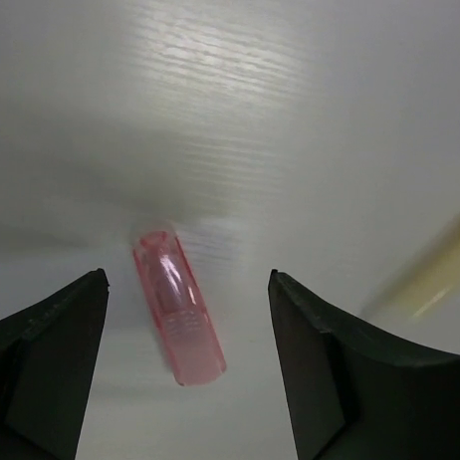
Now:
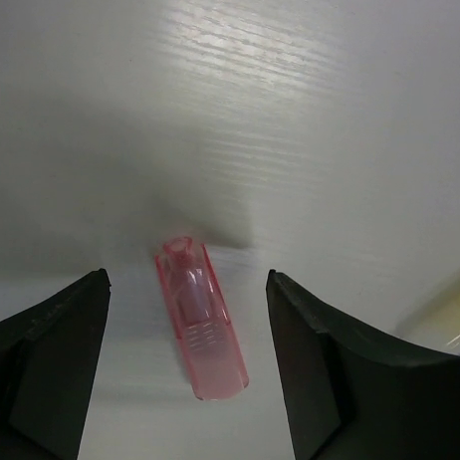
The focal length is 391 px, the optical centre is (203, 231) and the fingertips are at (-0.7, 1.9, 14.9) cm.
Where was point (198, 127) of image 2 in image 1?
[167, 131]
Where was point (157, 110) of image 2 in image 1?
[129, 115]
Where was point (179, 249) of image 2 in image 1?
[155, 243]
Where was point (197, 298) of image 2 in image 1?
[174, 288]
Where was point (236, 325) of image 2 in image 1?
[211, 312]
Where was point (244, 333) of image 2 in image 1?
[218, 320]
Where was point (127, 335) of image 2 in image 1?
[110, 325]
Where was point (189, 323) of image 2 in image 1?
[167, 311]
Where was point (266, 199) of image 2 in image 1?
[232, 194]
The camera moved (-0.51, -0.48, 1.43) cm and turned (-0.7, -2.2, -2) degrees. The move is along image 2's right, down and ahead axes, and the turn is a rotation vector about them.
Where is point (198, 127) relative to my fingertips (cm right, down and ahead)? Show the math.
Match in image 1: (167, 131)
Lens distortion: small
Corrected for the turn = (167, 131) rotated by (0.7, 2.2, 2) degrees = (186, 125)
Parallax in x = 186 - 198 = -12 px
Pixels from centre = 186 - 203 = -17 px
Depth = (focal length · move right - pixels from centre · move ahead) / parallax = (391 · (-0.51) - (-17) · 1.43) / (-12) = (-199.41 - (-24.31)) / (-12) = -175.1 / (-12) = 14.6 cm
Right of the camera = (x - centre x) · depth / focal length = (198 - 203) · 14.6 / 391 = -0.2 cm
Down from the camera = (y - centre y) · depth / focal length = (127 - 231) · 14.6 / 391 = -3.9 cm
Offset = (right, down, depth) - fingertips = (-0.2, -3.9, 14.6) - (-0.7, 1.9, 14.9) = (0.5, -5.8, -0.3) cm
Between the fingers? no
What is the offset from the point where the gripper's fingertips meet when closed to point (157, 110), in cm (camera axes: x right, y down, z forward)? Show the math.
Match in image 1: (129, 115)
Lens distortion: small
Corrected for the turn = (129, 115) rotated by (0.7, 2.2, 2) degrees = (148, 108)
Parallax in x = 148 - 157 = -9 px, too small to triangulate
Depth by eye ≈ 13.5 cm
Right of the camera = (x - centre x) · depth / focal length = (157 - 203) · 13.5 / 391 = -1.6 cm
Down from the camera = (y - centre y) · depth / focal length = (110 - 231) · 13.5 / 391 = -4.2 cm
Offset = (right, down, depth) - fingertips = (-1.6, -4.2, 13.5) - (-0.7, 1.9, 14.9) = (-0.9, -6.1, -1.4) cm
Between the fingers? no
